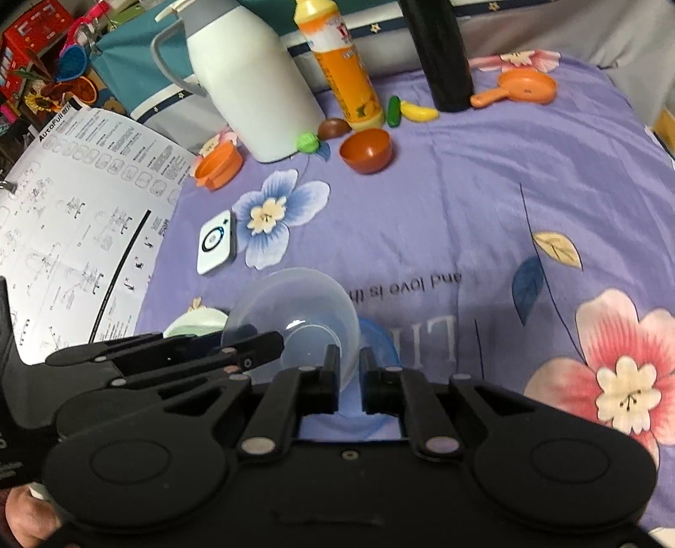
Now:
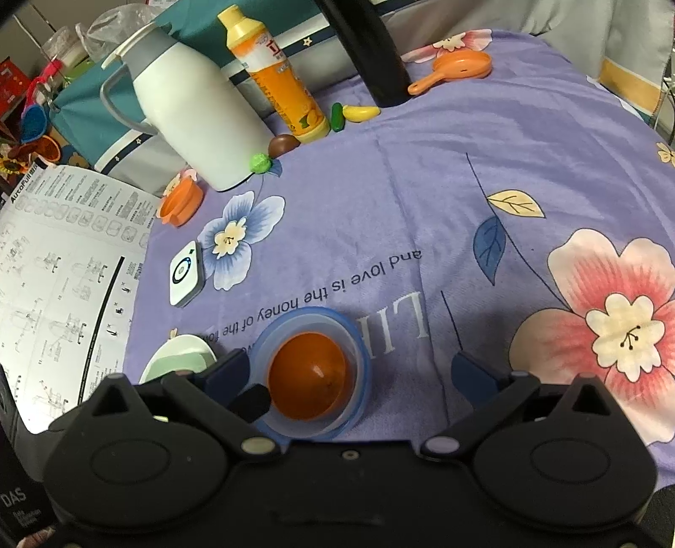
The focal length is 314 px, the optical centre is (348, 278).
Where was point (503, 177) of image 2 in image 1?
[551, 218]
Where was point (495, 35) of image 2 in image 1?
[563, 60]
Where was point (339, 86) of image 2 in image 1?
[399, 77]
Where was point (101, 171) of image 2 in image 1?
[137, 119]
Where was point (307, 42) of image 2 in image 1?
[375, 29]
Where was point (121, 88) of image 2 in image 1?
[171, 41]
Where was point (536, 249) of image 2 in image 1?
[568, 299]
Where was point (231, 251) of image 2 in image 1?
[267, 230]
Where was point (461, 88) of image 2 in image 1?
[524, 111]
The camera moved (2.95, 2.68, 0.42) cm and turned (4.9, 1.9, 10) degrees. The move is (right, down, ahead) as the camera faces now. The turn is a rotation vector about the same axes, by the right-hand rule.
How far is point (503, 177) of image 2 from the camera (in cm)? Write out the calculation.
Match in image 1: (551, 218)
Lens distortion: too large to triangulate
Estimated depth ≈ 25.9 cm
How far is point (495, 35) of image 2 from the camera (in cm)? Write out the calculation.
Match in image 1: (563, 60)
Lens distortion: too large to triangulate
Estimated depth ≈ 37.1 cm
